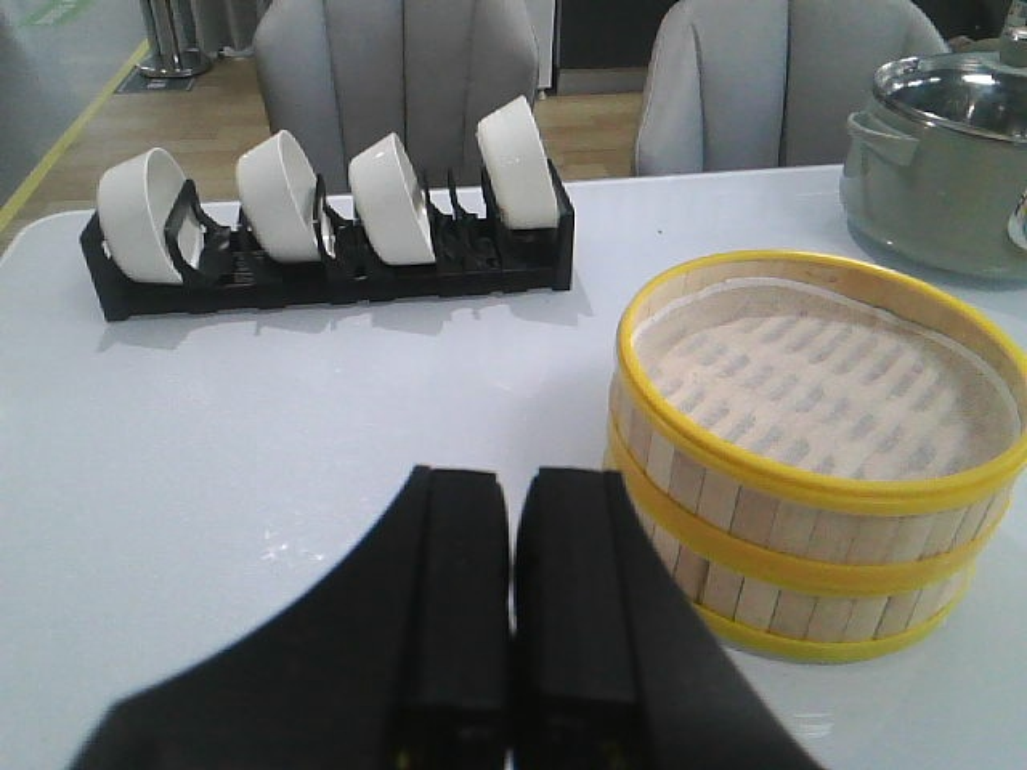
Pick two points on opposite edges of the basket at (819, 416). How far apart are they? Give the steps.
Actual size ≈ 24.6 cm
Opposite edges: (786, 657), (840, 259)
Size in pixels = sqrt((840 - 786)^2 + (657 - 259)^2) = 402 px
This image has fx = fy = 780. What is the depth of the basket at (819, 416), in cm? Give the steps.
Depth = focal length * actual size / size in pixels = 780 * 24.6 / 402 = 47.7 cm
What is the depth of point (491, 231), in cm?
74.9
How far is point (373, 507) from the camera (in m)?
0.500
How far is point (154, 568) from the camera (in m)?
0.459
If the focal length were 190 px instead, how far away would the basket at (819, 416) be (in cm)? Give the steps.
Depth = focal length * actual size / size in pixels = 190 * 24.6 / 402 = 11.6 cm
